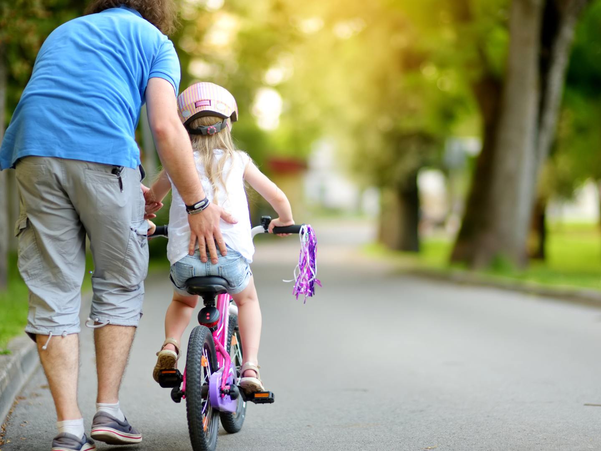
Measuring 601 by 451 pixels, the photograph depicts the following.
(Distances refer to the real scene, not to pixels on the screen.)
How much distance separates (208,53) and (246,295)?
66.4 ft

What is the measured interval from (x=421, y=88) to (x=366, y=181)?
529 centimetres

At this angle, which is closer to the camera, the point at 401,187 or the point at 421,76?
the point at 421,76

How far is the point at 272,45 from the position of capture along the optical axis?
22937 millimetres

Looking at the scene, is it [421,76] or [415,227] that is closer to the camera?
[421,76]

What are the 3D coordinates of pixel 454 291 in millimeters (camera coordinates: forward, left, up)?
(14047, -2580, -1103)

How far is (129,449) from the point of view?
4170 millimetres

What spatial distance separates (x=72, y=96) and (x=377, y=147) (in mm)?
23668

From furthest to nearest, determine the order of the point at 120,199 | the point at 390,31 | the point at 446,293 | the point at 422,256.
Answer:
the point at 422,256
the point at 390,31
the point at 446,293
the point at 120,199

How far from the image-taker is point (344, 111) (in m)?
29.0

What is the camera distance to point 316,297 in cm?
1290

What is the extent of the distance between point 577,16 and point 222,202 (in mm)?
14122

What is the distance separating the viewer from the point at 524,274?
50.1ft

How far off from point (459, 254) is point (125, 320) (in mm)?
16549

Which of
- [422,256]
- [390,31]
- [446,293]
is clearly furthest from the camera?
[422,256]

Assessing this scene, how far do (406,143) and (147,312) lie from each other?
17866 mm

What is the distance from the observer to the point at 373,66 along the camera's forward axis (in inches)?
917

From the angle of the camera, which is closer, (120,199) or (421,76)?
(120,199)

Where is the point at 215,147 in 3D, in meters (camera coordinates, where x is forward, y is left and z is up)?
(4.03, 0.41, 0.37)

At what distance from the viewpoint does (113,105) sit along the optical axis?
3.70m

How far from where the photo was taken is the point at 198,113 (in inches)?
157

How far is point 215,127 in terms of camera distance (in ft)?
13.1

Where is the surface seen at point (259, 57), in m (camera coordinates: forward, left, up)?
(23.46, 1.13, 4.69)
